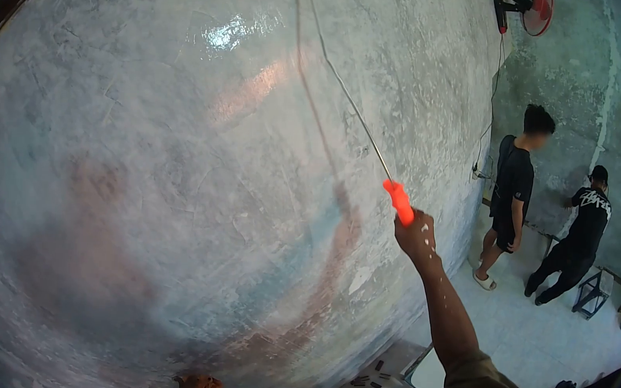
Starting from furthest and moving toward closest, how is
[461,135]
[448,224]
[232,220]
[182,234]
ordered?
[448,224] > [461,135] > [232,220] > [182,234]

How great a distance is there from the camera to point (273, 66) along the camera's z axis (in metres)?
0.347

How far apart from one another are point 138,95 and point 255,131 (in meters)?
0.196

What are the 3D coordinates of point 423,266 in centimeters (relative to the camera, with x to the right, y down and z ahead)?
(20.8, 13.4, 39.7)

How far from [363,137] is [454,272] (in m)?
1.995

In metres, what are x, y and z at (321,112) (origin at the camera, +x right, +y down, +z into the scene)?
(0.021, -0.152, 0.434)

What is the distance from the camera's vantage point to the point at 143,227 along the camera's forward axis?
324mm

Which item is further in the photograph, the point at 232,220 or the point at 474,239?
the point at 474,239

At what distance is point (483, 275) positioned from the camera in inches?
69.40

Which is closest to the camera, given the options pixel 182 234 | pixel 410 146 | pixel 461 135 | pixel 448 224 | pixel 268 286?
pixel 182 234

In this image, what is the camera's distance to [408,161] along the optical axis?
678 mm

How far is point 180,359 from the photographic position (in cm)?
47.3

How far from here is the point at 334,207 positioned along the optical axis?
1.843 ft

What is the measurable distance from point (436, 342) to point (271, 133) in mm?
488

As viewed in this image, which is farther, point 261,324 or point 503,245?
point 503,245

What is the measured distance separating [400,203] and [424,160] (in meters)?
0.391

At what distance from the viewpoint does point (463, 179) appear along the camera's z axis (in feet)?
3.494

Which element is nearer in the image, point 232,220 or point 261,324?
point 232,220

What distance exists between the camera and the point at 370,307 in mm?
969

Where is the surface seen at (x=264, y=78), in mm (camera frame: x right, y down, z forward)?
(-73, -181, 346)

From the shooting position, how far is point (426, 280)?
0.392 meters

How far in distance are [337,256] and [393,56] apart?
0.539 metres

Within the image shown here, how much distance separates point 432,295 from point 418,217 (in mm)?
152
